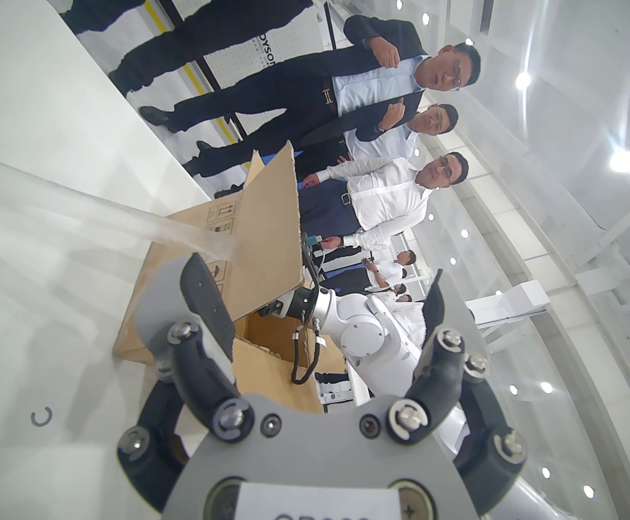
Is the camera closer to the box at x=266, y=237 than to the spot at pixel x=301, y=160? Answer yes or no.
yes
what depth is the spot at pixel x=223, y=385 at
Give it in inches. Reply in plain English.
Around 2.6 in.
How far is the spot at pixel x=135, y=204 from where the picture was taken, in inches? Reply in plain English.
That's 14.3 in.
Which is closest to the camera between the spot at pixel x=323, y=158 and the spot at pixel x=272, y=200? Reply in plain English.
The nearer one is the spot at pixel x=272, y=200.
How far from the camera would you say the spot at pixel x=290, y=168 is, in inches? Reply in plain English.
Around 11.6 in.
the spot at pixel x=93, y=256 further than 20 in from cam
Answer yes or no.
no
